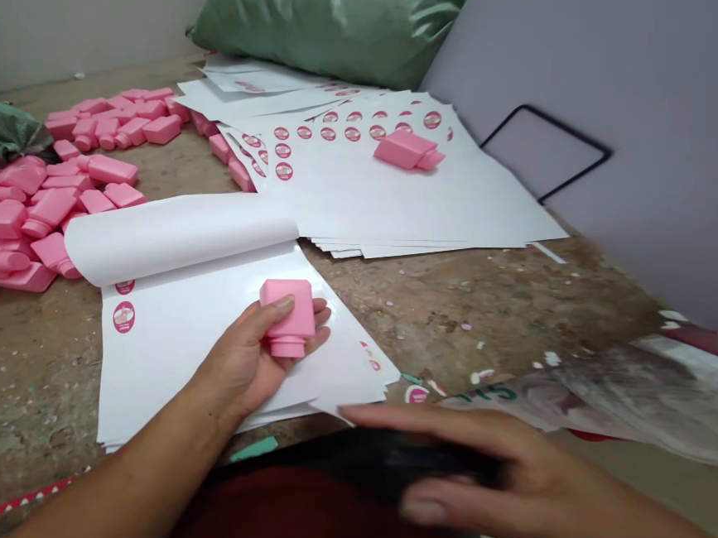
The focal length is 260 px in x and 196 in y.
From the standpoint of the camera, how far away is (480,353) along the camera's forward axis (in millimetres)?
319

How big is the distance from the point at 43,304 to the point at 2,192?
217 mm

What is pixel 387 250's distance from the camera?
36.0 centimetres

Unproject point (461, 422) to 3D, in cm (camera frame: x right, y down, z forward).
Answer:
(5.0, 10.8, 17.3)

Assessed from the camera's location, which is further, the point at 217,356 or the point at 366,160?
the point at 366,160

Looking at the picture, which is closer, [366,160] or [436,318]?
[436,318]

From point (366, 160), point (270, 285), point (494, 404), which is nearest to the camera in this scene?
point (270, 285)

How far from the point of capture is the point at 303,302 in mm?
223

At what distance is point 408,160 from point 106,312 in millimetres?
481

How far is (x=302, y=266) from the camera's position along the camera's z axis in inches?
12.56

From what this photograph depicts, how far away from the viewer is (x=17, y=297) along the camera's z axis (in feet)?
0.585

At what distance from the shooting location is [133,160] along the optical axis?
365 millimetres

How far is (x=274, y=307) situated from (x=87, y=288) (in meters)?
0.256

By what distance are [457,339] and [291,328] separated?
0.577ft

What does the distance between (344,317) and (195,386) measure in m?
0.175

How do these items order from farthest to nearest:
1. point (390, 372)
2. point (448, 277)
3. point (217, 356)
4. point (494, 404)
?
point (494, 404)
point (448, 277)
point (390, 372)
point (217, 356)

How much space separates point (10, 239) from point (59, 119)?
1.317ft

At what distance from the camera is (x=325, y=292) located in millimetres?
301

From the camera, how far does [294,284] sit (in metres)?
0.229

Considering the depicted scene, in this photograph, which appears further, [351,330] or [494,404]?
[494,404]

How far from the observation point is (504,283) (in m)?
0.385

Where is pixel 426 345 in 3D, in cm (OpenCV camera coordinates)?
(6.0, 9.9, 30.6)

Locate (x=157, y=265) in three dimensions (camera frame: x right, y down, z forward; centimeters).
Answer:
(-21.1, -0.7, 23.2)
